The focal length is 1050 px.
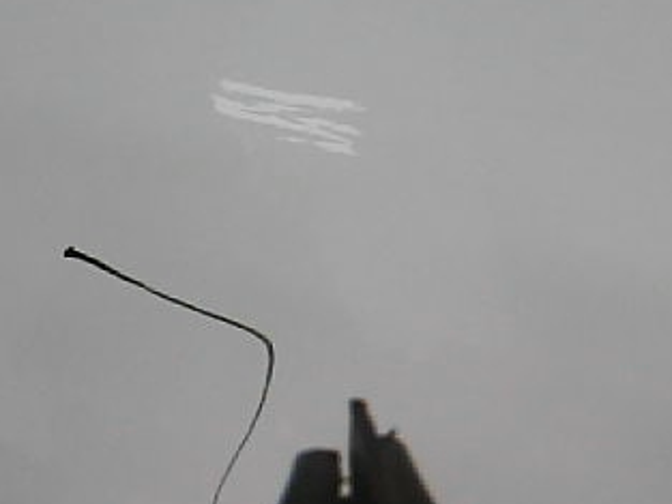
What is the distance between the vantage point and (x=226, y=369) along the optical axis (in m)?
0.44

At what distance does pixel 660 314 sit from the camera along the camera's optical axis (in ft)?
1.22

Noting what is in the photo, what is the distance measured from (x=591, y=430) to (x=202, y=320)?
17.0cm

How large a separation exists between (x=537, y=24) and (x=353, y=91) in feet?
0.26

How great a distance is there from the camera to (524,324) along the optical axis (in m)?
0.39

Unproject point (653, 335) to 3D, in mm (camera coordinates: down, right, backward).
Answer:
(29, 111, -370)

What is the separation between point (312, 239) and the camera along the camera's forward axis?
43.6 cm

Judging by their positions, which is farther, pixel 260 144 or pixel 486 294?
pixel 260 144

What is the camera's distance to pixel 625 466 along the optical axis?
36.7 cm

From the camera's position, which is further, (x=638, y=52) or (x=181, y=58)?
(x=181, y=58)

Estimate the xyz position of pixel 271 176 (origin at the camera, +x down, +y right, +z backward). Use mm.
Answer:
(-32, -27, -449)

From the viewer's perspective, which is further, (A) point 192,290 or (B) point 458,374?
(A) point 192,290

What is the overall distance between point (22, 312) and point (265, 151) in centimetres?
14.4

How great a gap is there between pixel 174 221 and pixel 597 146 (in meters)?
0.19

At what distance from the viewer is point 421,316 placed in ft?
1.34

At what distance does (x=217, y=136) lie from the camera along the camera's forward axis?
463mm

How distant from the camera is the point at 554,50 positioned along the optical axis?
1.326 ft

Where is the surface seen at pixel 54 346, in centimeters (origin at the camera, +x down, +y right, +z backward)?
(4.3, -12.9, -48.6)

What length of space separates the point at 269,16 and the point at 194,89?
0.154ft

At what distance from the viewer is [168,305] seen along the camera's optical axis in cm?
46.2

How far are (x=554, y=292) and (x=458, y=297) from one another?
0.04m
